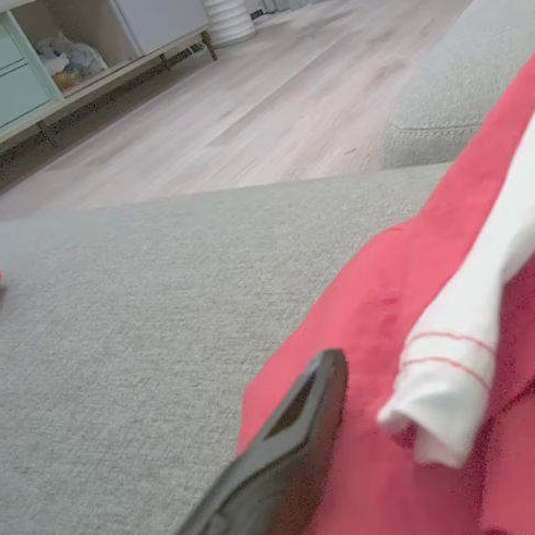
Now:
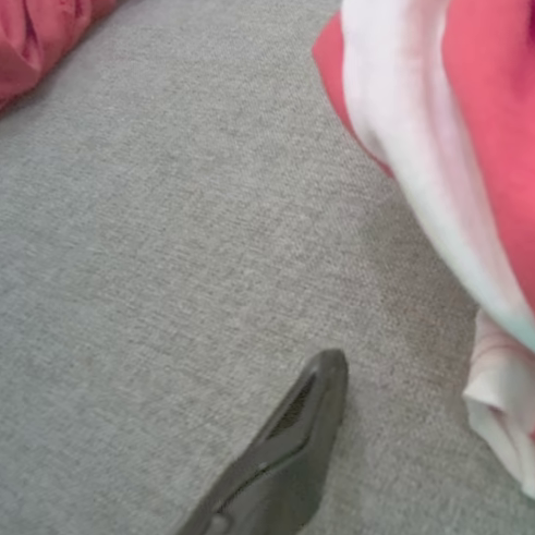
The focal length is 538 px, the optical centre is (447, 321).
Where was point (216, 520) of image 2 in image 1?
on the gripper
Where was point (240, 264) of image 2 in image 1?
out of view
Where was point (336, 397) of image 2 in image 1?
on the gripper
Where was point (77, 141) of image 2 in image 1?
out of view
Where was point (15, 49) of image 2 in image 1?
out of view
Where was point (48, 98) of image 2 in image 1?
out of view
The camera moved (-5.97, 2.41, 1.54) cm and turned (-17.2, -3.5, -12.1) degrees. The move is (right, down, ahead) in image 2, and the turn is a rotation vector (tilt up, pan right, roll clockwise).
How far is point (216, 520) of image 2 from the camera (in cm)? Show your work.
Same point in image 1: it moves with the camera, so can't triangulate
Estimated depth ≈ 6.9 cm
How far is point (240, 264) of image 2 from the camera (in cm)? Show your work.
Same point in image 1: out of view, so can't triangulate
Estimated depth ≈ 13.3 cm
